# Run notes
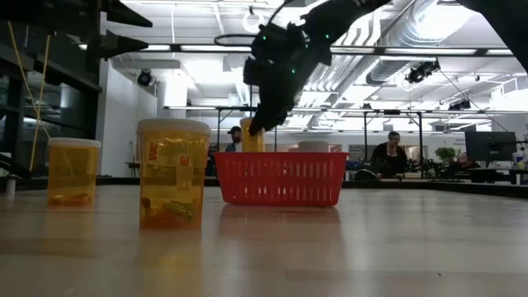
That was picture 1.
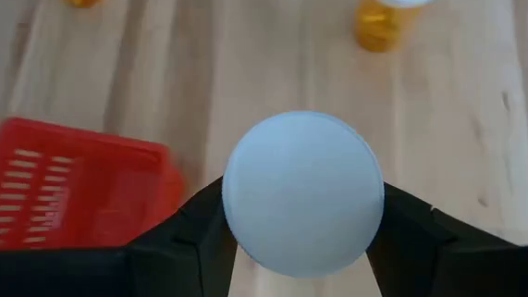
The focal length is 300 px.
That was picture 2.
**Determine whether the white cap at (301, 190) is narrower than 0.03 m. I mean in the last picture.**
No.

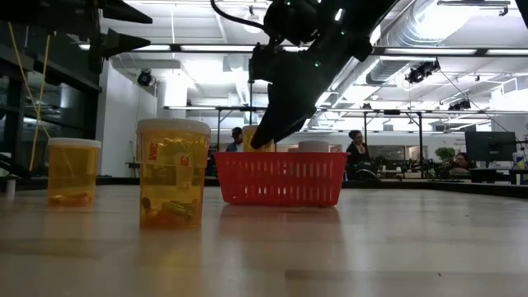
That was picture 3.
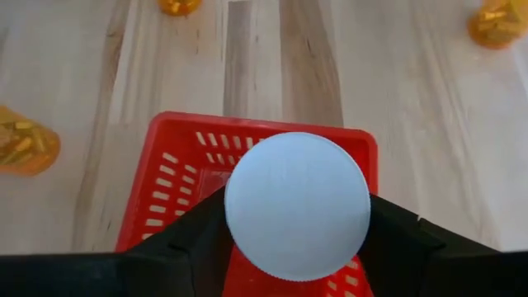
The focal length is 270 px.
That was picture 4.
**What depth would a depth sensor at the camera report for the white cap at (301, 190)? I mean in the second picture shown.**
0.082 m.

